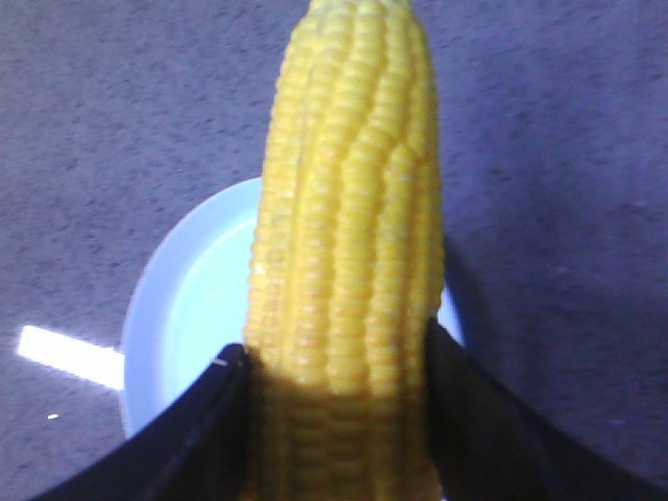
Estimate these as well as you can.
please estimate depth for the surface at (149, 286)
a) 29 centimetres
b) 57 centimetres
a

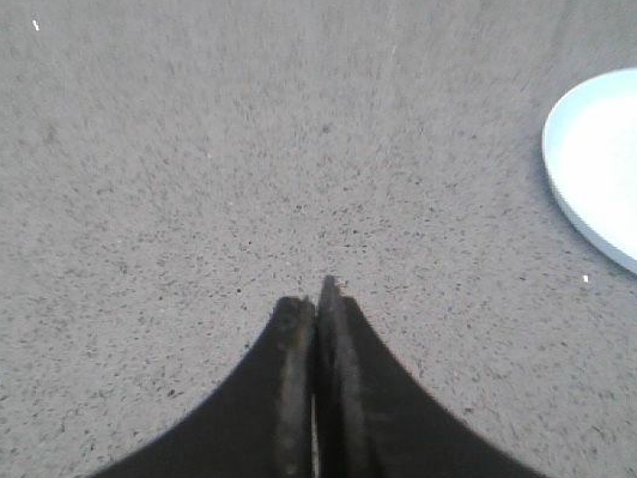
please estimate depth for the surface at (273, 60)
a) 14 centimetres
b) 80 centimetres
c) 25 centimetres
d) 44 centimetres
d

